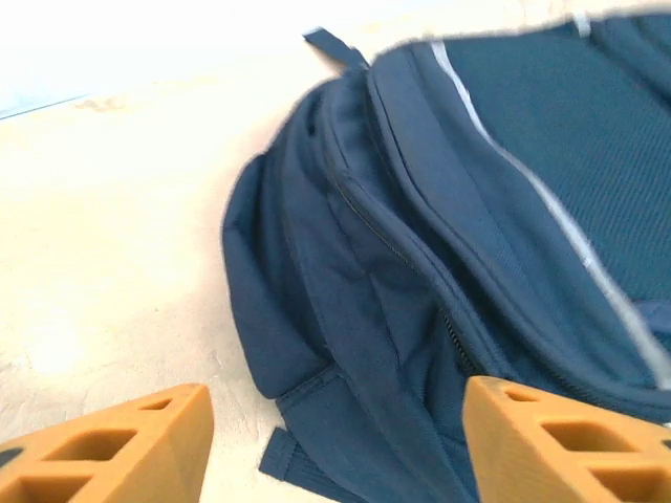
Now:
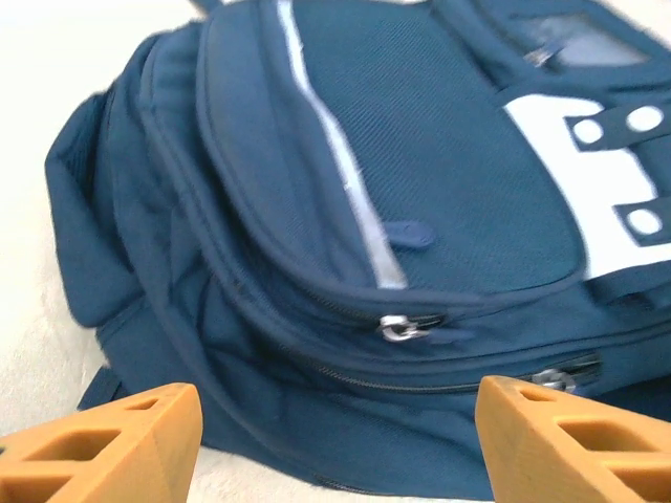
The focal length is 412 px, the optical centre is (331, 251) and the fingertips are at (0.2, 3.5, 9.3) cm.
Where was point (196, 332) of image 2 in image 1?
[430, 419]
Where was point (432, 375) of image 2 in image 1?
out of view
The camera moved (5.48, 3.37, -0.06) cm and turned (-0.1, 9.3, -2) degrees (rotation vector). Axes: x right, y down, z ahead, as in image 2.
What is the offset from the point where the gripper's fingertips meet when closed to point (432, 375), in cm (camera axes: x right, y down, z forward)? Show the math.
Match in image 1: out of view, so can't triangulate
Depth ~ 14.7 cm
Right of the camera = (x - centre x) * depth / focal length = (432 - 331) * 14.7 / 412 = 3.6 cm
Down from the camera = (y - centre y) * depth / focal length = (375 - 251) * 14.7 / 412 = 4.4 cm
Offset = (right, down, depth) - fingertips = (3.6, 4.4, 14.7) - (0.2, 3.5, 9.3) = (3.4, 0.9, 5.4) cm
If I closed now, would that point be between the fingertips? no
